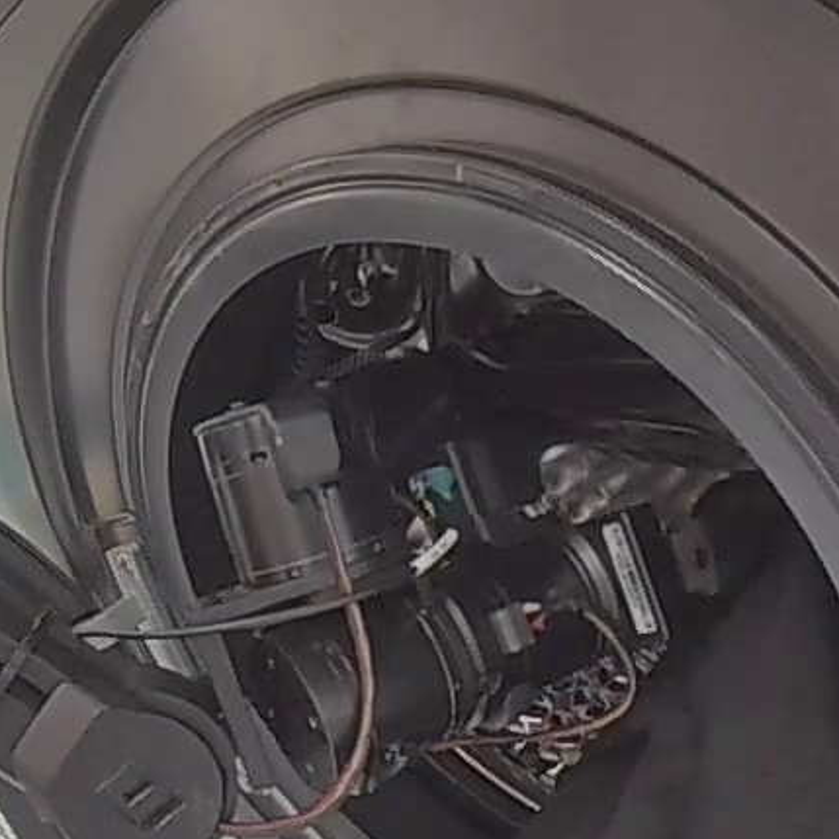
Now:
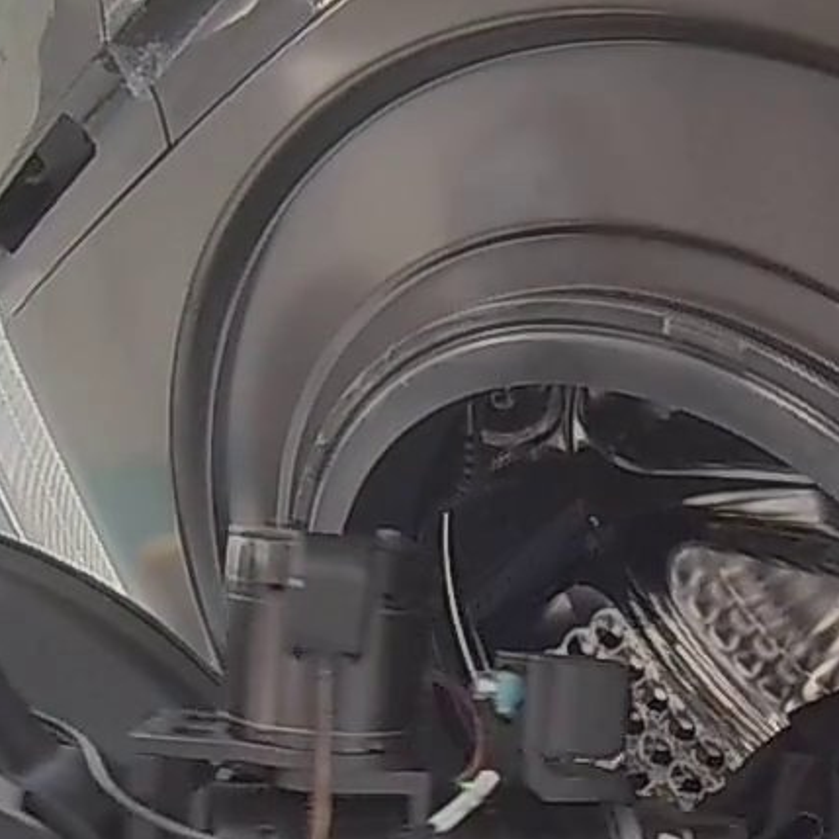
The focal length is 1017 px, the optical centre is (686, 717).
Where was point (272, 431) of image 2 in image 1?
[103, 315]
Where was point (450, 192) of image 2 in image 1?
[256, 57]
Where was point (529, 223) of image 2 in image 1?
[329, 83]
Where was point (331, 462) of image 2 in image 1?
[157, 341]
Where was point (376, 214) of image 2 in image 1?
[187, 86]
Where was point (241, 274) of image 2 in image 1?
[64, 158]
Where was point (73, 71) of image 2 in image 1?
out of view
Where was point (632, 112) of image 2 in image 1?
out of view
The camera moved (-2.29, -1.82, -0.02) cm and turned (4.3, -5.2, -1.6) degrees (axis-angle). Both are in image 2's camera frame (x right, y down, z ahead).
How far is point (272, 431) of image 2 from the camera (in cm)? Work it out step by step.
Match in image 1: (103, 315)
Lens distortion: too large to triangulate
Estimated depth ~ 32.9 cm
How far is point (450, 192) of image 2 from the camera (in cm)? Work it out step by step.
Match in image 1: (256, 57)
Lens distortion: too large to triangulate
Estimated depth ~ 23.5 cm
